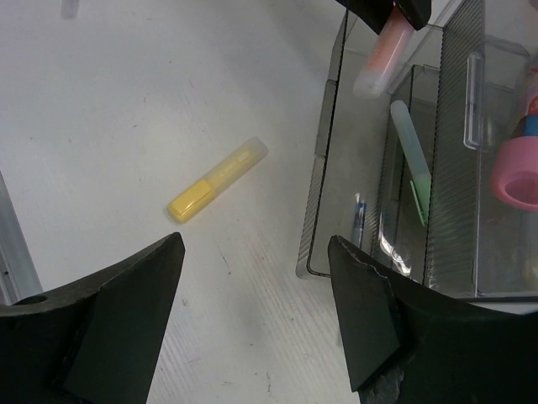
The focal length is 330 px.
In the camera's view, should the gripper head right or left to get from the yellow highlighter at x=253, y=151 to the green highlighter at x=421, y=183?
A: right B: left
A: right

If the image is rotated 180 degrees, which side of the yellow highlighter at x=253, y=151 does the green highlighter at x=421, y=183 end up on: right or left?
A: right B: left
B: left

